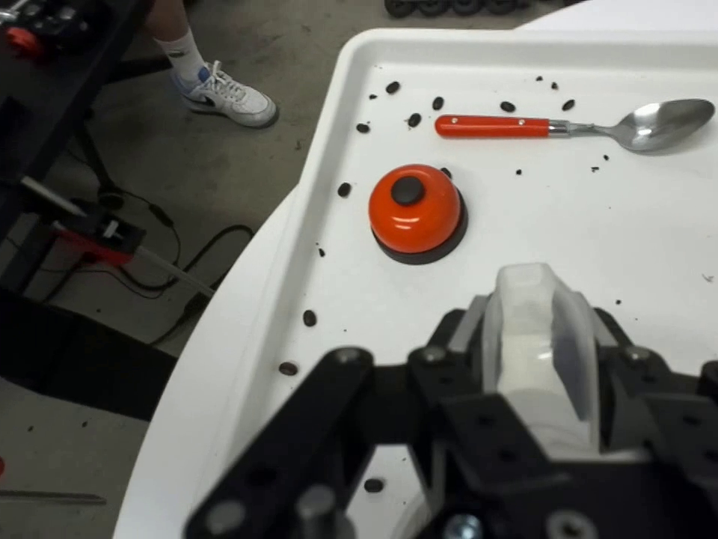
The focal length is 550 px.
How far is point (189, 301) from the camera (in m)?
1.240
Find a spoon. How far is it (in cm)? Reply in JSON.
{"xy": [663, 122], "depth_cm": 36.8}
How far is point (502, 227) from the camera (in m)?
0.380
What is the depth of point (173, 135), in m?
1.519
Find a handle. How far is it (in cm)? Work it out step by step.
Location: (454, 126)
Edge pixels: (435, 126), (549, 128)
Apparent size = sqrt((549 - 435)^2 + (128 - 126)^2) = 114 px
Real size ≈ 8.3 cm
Depth = focal length * real size / apparent size = 550 * 8.3 / 114 = 40.0 cm
